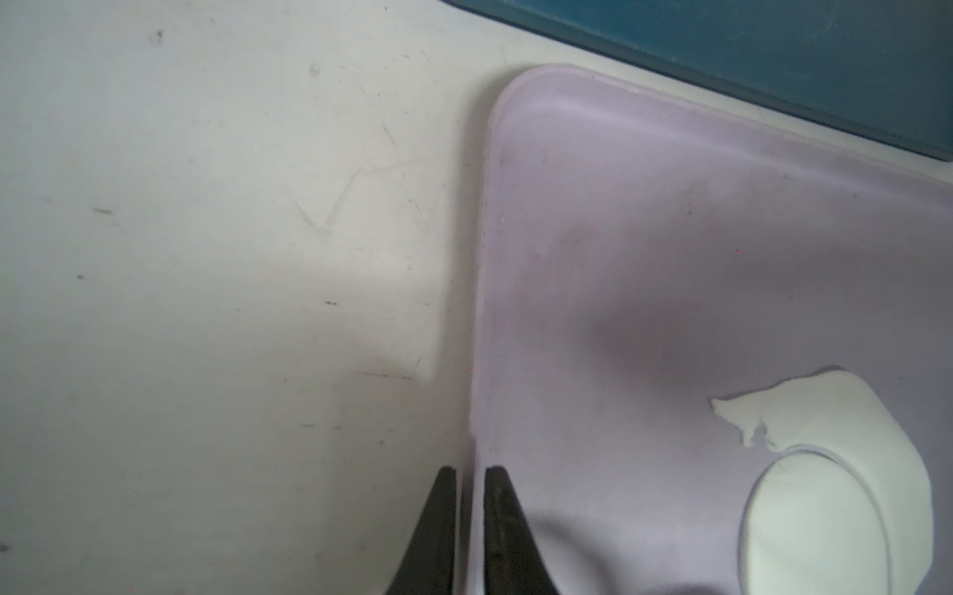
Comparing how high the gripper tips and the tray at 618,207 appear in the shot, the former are lower.
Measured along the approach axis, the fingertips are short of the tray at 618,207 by 6.6 centimetres.
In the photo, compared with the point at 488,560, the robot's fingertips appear higher.
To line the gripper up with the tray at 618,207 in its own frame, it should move 5.7 centimetres to the right and 5.7 centimetres up.
